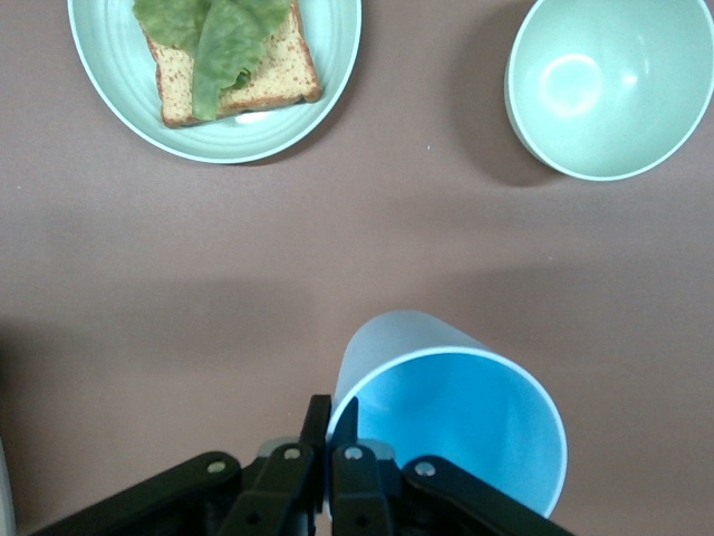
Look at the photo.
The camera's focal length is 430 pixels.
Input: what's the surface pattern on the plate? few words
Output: concentric circular ridges
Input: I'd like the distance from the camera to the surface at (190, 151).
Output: About 32 centimetres
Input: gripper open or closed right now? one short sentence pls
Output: The gripper is closed, with its fingers together at the cup rim.
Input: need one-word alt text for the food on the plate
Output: Sandwich
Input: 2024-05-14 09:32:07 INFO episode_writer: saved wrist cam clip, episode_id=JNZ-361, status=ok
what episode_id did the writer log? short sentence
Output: The logged episode_id is JNZ-361.
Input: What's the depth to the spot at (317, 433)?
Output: About 13 centimetres
